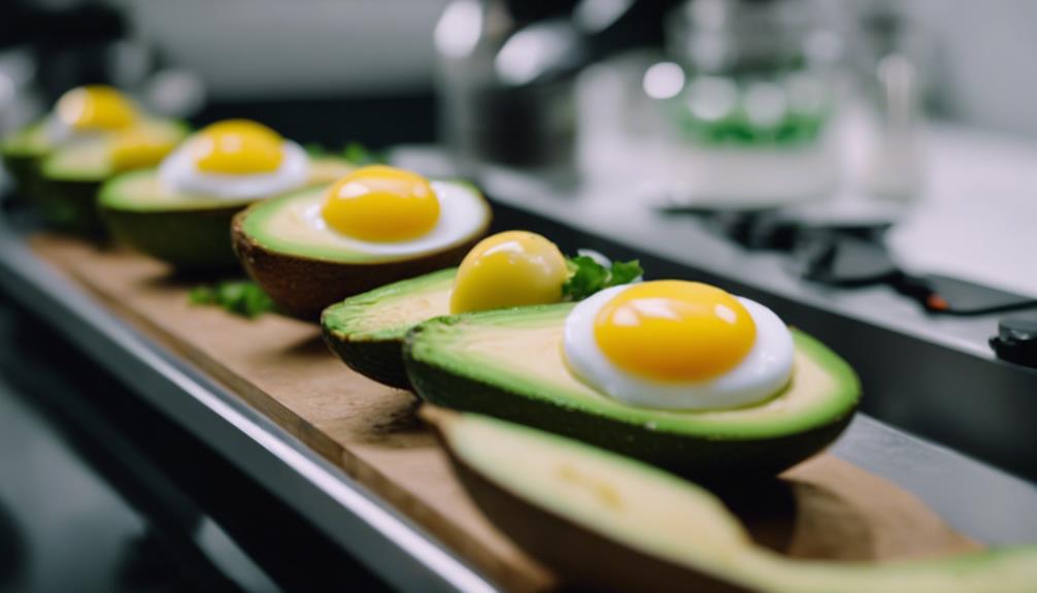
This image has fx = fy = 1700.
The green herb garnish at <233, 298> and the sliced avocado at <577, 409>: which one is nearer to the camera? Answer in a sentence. The sliced avocado sits closer.
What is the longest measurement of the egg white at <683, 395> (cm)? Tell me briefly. Roughly 5.3 cm at its longest.
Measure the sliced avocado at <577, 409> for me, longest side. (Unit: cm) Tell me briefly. About 10.1 cm.
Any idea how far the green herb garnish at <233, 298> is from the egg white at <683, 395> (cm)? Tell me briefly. About 22.5 cm apart.
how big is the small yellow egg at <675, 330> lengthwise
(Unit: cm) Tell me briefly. Approximately 3.7 cm.
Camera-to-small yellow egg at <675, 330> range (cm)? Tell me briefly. Approximately 39.4 cm.
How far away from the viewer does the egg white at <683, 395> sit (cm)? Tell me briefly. Roughly 39.3 cm from the viewpoint.
